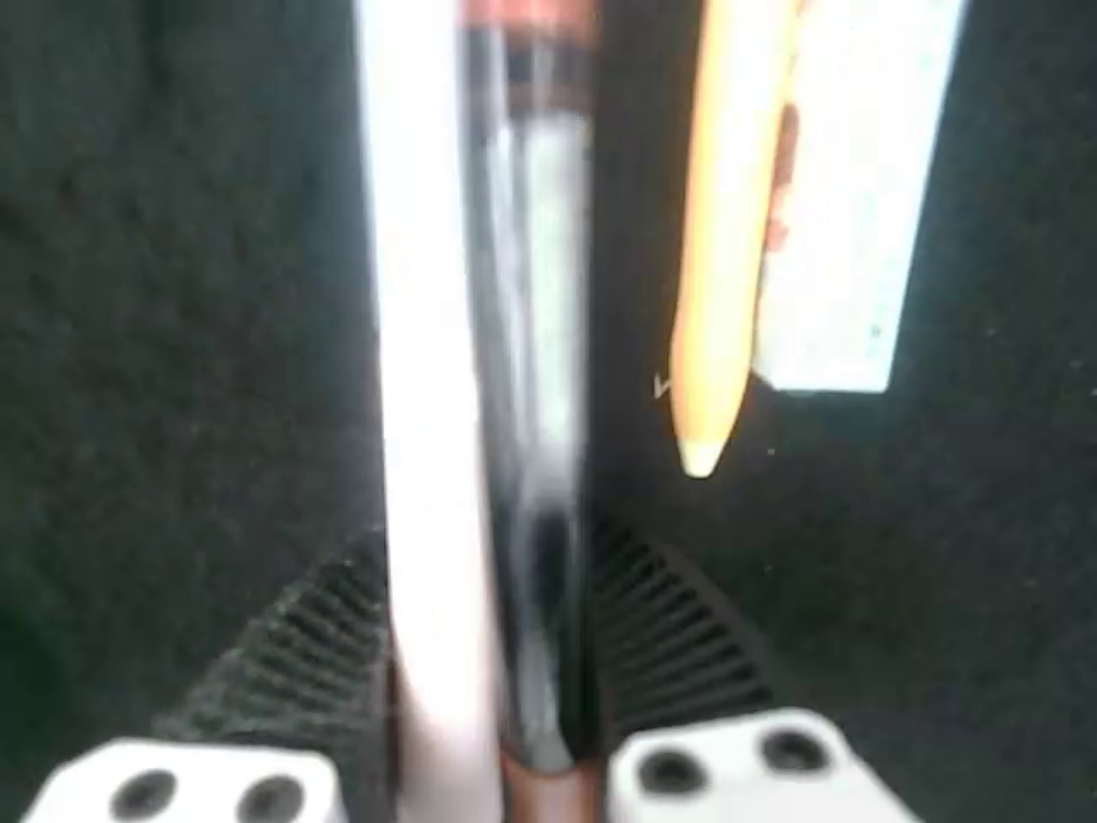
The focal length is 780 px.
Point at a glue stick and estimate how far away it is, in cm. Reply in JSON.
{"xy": [857, 191], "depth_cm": 10.7}
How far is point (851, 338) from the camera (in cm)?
11.4
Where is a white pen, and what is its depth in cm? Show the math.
Location: (419, 343)
Endpoints: (382, 413), (478, 409)
Span in the image = sqrt((478 - 382)^2 + (413 - 409)^2) = 96 px
True span: about 1.2 cm
Distance from the camera = focal length * true span / span in the image = 780 * 1.2 / 96 = 9.8 cm
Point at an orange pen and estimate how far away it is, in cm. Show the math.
Location: (729, 223)
Endpoints: (683, 231), (764, 241)
Span in the image = sqrt((764 - 683)^2 + (241 - 231)^2) = 82 px
True span: about 1.1 cm
Distance from the camera = focal length * true span / span in the image = 780 * 1.1 / 82 = 10.5 cm
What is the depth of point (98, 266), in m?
0.11
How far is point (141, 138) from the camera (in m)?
0.10
